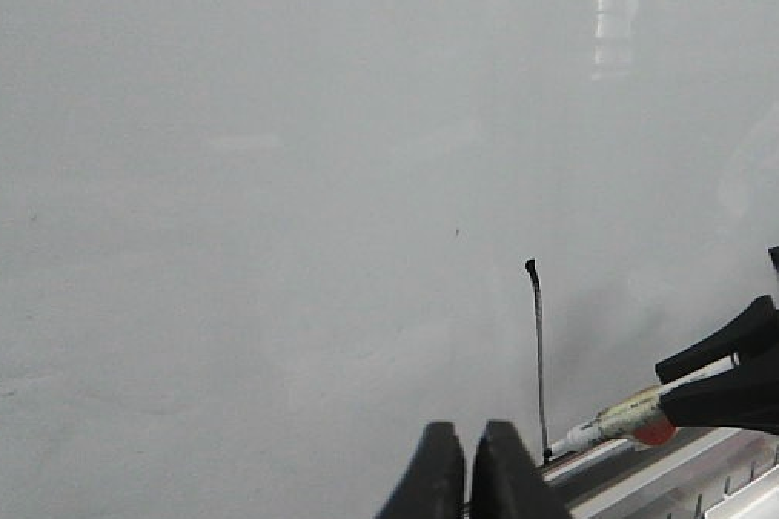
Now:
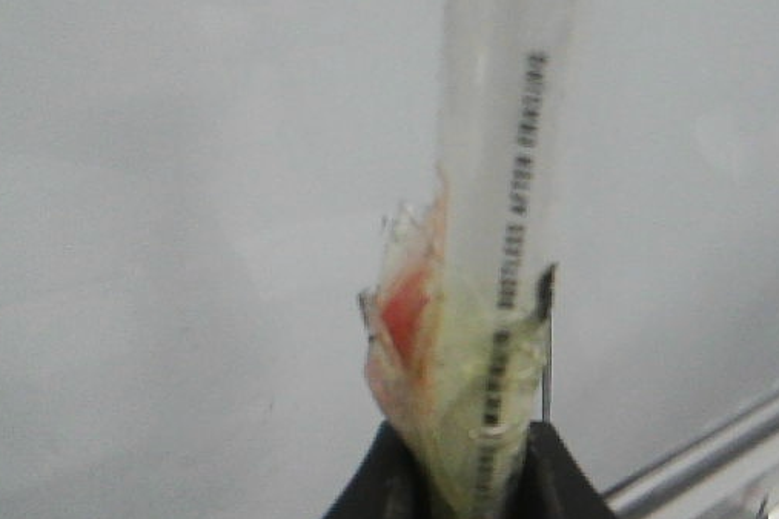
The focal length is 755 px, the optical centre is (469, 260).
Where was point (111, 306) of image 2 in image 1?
[339, 255]
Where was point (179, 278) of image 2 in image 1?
[367, 245]
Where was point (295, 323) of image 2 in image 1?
[413, 280]
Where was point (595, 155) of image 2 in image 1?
[558, 203]
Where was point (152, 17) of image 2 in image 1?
[371, 119]
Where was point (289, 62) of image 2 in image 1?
[420, 142]
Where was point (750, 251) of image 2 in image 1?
[654, 276]
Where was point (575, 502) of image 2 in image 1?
on the gripper
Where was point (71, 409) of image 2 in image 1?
[316, 310]
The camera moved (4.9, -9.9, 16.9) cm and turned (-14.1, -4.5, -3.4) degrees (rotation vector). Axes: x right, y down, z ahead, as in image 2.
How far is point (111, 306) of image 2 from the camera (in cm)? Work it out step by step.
In image 1: (339, 255)
Lens distortion: small
Without the rotation = (339, 255) rotated by (14.1, 4.5, 3.4) degrees = (402, 60)
Parallax in x = 402 − 111 = 291 px
Pixels from centre = 402 − 469 = -67 px
Depth = (focal length × move right − pixels from centre × move ahead) ÷ parallax = (755 × 4.9 − (-67) × 16.9) ÷ 291 = (3699.5 − (-1132.3)) ÷ 291 = 4831.8 ÷ 291 = 16.6 cm
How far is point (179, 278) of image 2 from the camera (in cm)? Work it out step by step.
In image 1: (367, 245)
Lens distortion: small
Without the rotation = (367, 245) rotated by (14.1, 4.5, 3.4) degrees = (431, 51)
Parallax in x = 431 − 179 = 252 px
Pixels from centre = 431 − 469 = -38 px
Depth = (focal length × move right − pixels from centre × move ahead) ÷ parallax = (755 × 4.9 − (-38) × 16.9) ÷ 252 = (3699.5 − (-642.2)) ÷ 252 = 4341.7 ÷ 252 = 17.2 cm
